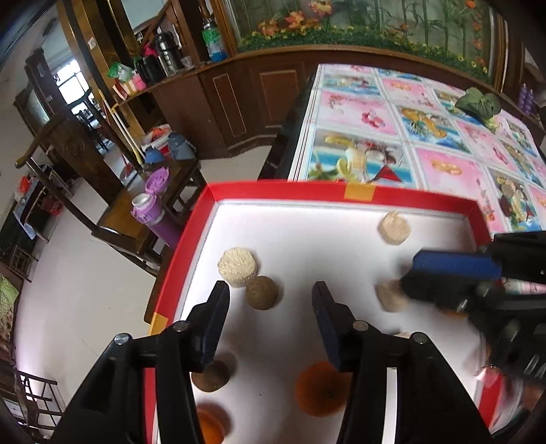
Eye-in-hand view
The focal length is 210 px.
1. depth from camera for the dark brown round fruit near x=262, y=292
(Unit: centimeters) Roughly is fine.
approx. 13cm
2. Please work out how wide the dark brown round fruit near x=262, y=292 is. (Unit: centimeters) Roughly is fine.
approx. 2cm
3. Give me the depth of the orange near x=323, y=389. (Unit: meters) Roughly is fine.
approx. 0.08m
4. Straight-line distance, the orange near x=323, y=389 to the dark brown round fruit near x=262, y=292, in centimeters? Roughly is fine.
approx. 7cm
